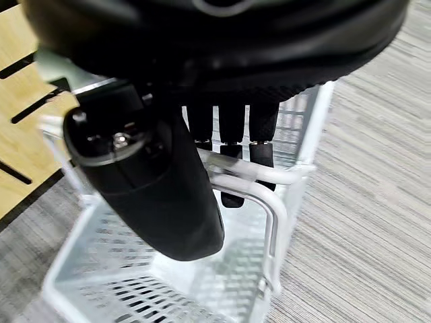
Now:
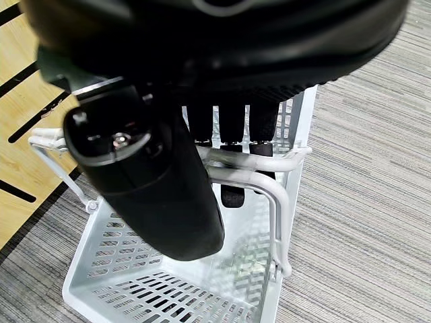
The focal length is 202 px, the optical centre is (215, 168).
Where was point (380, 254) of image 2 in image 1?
[374, 281]
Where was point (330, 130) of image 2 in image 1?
[339, 147]
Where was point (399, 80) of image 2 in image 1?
[418, 104]
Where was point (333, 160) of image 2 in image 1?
[338, 178]
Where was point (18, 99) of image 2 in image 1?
[24, 81]
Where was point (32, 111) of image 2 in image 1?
[39, 93]
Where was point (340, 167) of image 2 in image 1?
[344, 187]
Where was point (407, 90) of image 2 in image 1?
[427, 115]
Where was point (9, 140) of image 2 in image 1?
[11, 121]
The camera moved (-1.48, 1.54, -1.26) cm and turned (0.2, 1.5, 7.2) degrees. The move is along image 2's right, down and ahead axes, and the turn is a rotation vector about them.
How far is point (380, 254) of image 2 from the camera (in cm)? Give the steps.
Match in image 1: (374, 281)
Lens distortion: small
Without the rotation = (374, 281) rotated by (-0.2, -1.5, -7.2) degrees = (378, 259)
Parallax in y = 259 − 254 = 5 px, too small to triangulate
Depth by eye ≈ 61.5 cm
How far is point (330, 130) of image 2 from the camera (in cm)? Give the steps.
Match in image 1: (339, 147)
Lens distortion: small
Without the rotation = (339, 147) rotated by (-0.2, -1.5, -7.2) degrees = (328, 133)
Parallax in y = 133 − 130 = 3 px, too small to triangulate
Depth by eye ≈ 85.9 cm
